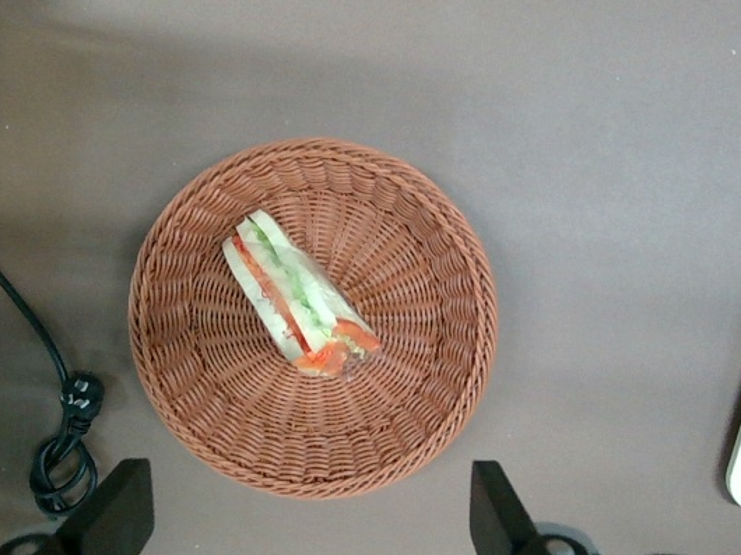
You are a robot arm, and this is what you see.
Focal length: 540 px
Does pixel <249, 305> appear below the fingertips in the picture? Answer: no
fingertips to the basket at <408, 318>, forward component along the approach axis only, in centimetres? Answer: 30.3
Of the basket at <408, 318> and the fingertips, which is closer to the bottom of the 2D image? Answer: the fingertips
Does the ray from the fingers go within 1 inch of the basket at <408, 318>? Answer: no
